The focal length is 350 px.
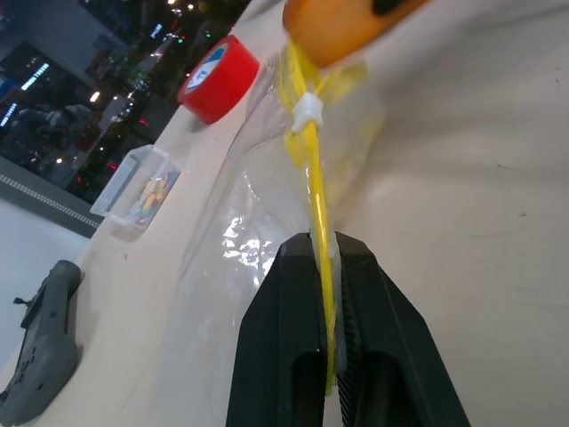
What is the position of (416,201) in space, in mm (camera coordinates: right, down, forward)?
(60, -7, 162)

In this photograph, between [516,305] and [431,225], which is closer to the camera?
[516,305]

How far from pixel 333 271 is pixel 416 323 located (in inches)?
0.72

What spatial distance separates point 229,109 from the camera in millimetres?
430

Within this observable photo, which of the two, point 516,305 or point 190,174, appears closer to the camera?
point 516,305

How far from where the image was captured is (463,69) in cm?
18.7

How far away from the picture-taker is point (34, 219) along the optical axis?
68.9 cm

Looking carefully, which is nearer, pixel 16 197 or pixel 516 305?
pixel 516 305

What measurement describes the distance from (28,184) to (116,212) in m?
0.327

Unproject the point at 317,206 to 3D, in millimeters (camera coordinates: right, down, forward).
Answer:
(7, -2, 78)

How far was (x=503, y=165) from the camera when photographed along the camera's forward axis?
0.142 meters

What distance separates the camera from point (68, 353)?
32.7 centimetres

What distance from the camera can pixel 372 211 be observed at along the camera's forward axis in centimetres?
17.8

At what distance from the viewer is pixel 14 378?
0.332 metres

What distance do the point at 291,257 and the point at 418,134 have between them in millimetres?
138

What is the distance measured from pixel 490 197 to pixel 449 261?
31mm

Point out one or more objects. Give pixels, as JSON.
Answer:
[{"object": "yellow seal strip", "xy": [319, 190]}]

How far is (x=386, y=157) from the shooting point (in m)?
0.190
